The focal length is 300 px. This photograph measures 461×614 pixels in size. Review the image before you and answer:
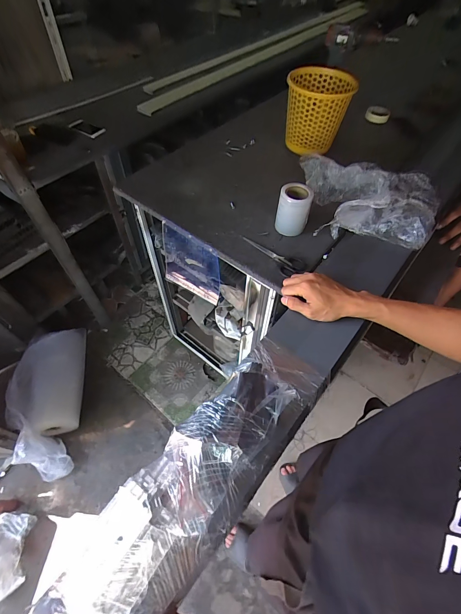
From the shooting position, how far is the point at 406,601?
0.197 m

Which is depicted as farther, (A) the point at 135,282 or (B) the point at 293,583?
(A) the point at 135,282

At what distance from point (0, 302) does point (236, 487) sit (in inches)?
54.04

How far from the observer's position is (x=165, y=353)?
5.541 feet

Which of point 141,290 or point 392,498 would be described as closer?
point 392,498

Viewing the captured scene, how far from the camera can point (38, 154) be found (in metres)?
1.135

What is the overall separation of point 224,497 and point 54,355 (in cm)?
142.9

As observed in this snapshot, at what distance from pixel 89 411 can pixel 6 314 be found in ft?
1.964

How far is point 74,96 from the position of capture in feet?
3.981

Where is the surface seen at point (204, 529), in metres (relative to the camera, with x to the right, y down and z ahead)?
(-0.030, 0.258, 0.346)

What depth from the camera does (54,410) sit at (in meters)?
1.388

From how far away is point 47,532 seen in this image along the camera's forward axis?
1.245 metres

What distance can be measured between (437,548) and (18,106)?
5.123ft

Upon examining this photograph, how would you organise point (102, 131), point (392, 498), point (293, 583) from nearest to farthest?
point (392, 498) → point (293, 583) → point (102, 131)

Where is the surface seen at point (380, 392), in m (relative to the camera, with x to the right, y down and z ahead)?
(0.785, 0.451, 1.574)

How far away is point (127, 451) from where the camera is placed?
1422mm

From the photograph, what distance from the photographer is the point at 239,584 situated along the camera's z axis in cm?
117.6

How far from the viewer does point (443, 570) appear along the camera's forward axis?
0.598ft

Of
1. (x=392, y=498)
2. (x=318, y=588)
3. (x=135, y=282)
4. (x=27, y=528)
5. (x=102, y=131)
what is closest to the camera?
(x=392, y=498)

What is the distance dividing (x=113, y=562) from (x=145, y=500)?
0.058m

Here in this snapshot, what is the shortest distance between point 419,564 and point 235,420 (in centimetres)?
23.5

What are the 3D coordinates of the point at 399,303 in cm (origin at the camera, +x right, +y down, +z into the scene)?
(27.7, -0.6, 49.3)

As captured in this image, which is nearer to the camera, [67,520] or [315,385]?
[315,385]
